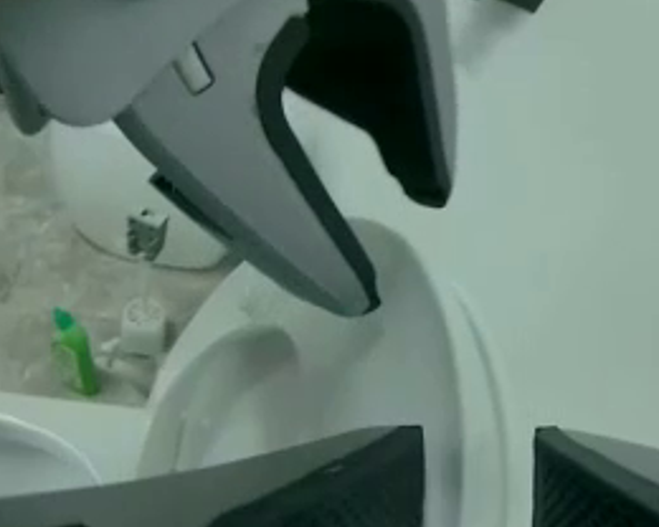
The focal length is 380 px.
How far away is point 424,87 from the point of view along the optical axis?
0.13 metres

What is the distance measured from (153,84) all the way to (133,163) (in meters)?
1.00

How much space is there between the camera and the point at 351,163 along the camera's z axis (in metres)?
1.07

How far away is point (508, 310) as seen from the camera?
1.529 ft

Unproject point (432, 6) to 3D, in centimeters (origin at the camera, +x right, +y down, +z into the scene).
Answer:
(3.0, -9.2, 11.7)

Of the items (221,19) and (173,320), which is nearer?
(221,19)

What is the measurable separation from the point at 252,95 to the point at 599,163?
419 millimetres

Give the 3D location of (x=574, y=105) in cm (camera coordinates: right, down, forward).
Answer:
(30.0, -20.9, 39.2)

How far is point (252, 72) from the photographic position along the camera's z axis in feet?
0.31

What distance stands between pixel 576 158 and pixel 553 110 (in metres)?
0.09

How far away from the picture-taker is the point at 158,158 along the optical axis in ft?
0.31

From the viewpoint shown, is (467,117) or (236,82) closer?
(236,82)

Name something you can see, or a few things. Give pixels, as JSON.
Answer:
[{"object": "green bottle", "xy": [72, 350]}]

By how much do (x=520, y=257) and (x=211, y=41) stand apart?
465mm

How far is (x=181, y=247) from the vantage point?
1136mm

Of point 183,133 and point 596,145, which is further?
point 596,145

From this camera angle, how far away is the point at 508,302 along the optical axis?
1.536 feet

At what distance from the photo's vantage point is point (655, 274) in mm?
280
